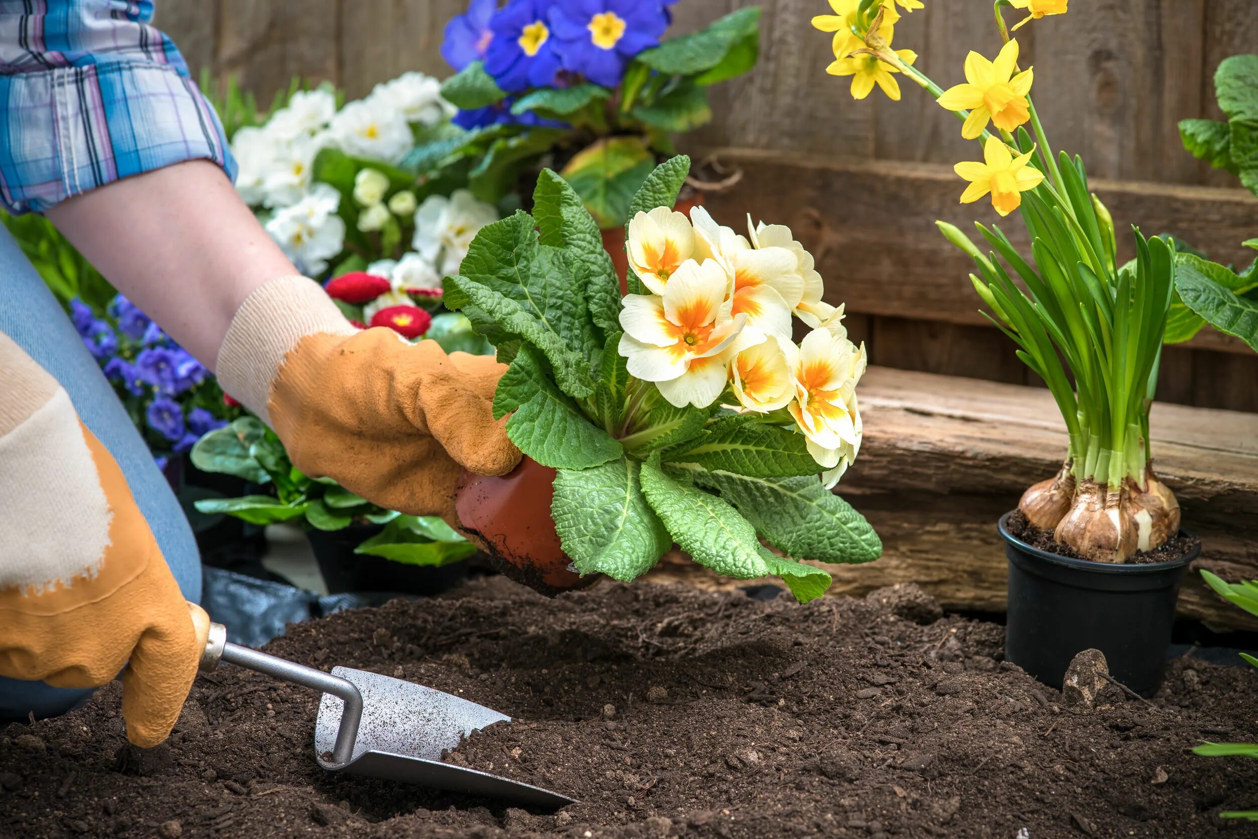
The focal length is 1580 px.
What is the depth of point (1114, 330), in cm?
86.5
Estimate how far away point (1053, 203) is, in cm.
86.6
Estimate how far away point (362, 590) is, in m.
1.125
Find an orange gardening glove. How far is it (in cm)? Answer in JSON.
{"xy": [365, 400], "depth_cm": 88.2}
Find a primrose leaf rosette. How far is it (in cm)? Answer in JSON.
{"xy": [675, 385], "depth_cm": 79.7}
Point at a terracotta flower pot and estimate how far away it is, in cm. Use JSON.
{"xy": [519, 526], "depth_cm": 86.2}
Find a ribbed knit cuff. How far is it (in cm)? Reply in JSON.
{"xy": [273, 336], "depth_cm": 91.4}
